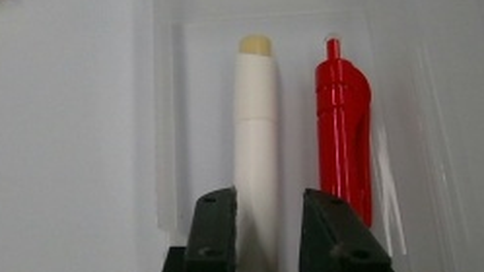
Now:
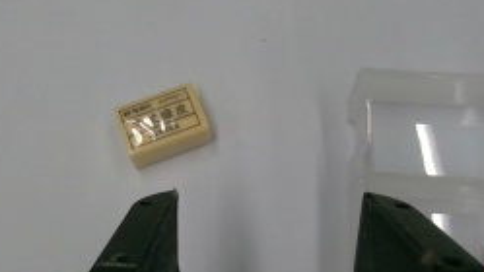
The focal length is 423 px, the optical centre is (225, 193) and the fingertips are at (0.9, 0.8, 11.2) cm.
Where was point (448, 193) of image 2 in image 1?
out of view
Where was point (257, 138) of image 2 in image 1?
out of view
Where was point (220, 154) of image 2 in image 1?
[26, 1]
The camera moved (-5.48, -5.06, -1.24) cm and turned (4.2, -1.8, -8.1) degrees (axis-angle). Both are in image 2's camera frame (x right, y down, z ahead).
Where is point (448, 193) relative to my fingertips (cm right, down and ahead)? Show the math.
Same point in image 1: out of view, so can't triangulate
Depth by eye ≈ 16.0 cm
Right of the camera = (x - centre x) * depth / focal length = (448 - 225) * 16.0 / 423 = 8.4 cm
Down from the camera = (y - centre y) * depth / focal length = (193 - 193) * 16.0 / 423 = 0.0 cm
From the fingertips = (right, down, depth) - fingertips = (8.4, 0.0, 16.0) - (0.9, 0.8, 11.2) = (7.5, -0.8, 4.8) cm
Is that point where the fingertips would close? no
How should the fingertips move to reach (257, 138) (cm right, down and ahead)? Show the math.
Same point in image 1: out of view, so can't triangulate
Depth by eye ≈ 16.9 cm
Right of the camera = (x - centre x) * depth / focal length = (257 - 225) * 16.9 / 423 = 1.3 cm
Down from the camera = (y - centre y) * depth / focal length = (138 - 193) * 16.9 / 423 = -2.2 cm
From the fingertips = (right, down, depth) - fingertips = (1.3, -2.2, 16.9) - (0.9, 0.8, 11.2) = (0.4, -3.0, 5.7) cm
Is that point where the fingertips would close? no
